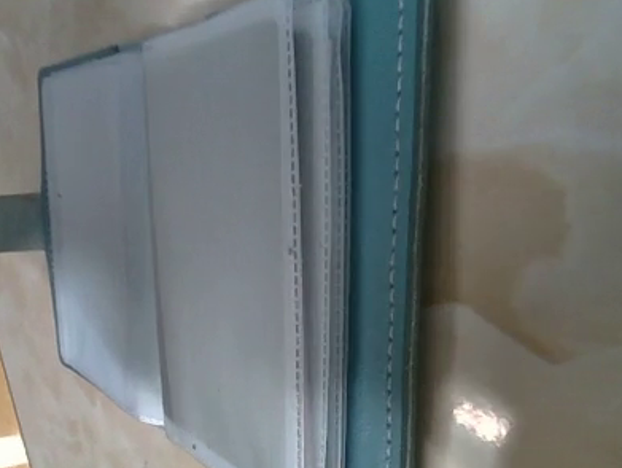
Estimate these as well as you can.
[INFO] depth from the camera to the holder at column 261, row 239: 11.2 centimetres
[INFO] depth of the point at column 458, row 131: 9.9 centimetres
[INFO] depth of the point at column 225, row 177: 11.9 centimetres
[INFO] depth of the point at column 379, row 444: 10.4 centimetres
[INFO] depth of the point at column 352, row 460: 10.6 centimetres
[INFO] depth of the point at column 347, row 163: 10.1 centimetres
